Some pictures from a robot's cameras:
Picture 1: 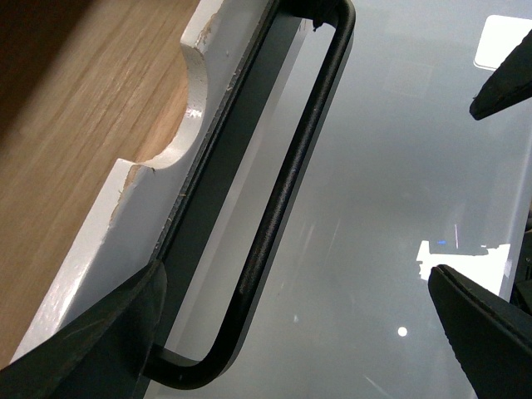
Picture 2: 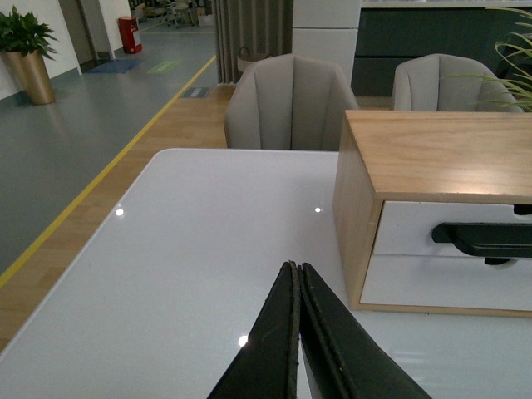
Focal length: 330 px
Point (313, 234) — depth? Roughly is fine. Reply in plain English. Estimated at 63 cm.
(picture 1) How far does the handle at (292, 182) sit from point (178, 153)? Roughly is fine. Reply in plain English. 4 cm
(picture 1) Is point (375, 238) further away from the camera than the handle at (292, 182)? yes
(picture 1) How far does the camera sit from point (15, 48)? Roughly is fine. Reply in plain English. 22 cm from the camera.
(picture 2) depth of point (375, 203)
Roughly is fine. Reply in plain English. Roughly 37 cm from the viewpoint.
